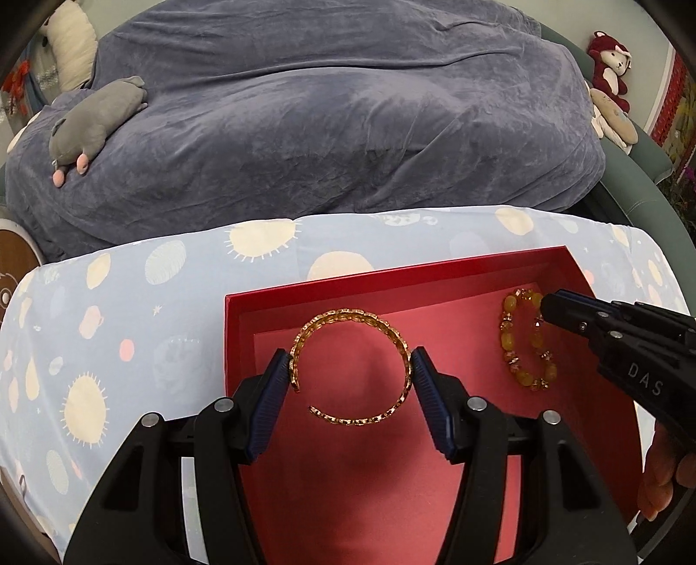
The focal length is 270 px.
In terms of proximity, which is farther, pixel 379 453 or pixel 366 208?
pixel 366 208

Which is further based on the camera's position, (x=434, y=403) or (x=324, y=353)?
(x=324, y=353)

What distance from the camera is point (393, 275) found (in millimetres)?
145

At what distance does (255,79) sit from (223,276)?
30.17 inches

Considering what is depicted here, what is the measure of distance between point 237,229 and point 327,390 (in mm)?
157

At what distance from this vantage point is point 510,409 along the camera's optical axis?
141 mm

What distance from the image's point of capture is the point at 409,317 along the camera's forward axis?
177 mm

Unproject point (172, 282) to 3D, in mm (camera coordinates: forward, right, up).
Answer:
(188, -146, 0)

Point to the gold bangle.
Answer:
(352, 367)

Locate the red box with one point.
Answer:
(304, 299)

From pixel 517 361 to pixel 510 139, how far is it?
2.265ft

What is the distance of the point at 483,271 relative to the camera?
159 mm

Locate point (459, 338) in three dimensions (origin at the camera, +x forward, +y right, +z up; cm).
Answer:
(16.9, 7.5, -3.8)

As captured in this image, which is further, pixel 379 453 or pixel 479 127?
pixel 479 127

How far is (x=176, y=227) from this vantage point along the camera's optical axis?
61.3cm

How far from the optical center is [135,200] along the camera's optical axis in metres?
0.508

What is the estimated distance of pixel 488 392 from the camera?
148mm

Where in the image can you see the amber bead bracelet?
(527,341)

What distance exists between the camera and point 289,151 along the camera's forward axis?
1.737 feet

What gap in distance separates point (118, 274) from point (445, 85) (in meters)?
0.949
